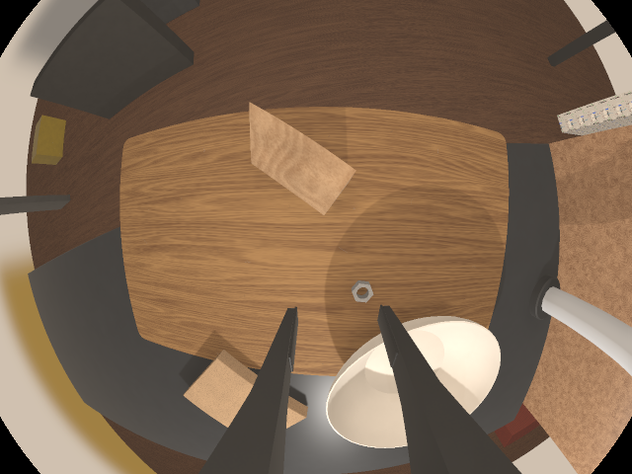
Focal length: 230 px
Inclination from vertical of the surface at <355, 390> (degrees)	46°
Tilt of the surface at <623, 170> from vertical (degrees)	0°
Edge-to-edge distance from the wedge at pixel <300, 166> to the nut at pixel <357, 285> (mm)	99 millimeters
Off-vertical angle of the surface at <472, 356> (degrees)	38°
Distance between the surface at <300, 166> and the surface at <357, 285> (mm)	165 millimeters
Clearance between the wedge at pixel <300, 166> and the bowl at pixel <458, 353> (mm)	161 millimeters
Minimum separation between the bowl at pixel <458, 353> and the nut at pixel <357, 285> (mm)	47 millimeters
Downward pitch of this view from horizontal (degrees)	82°
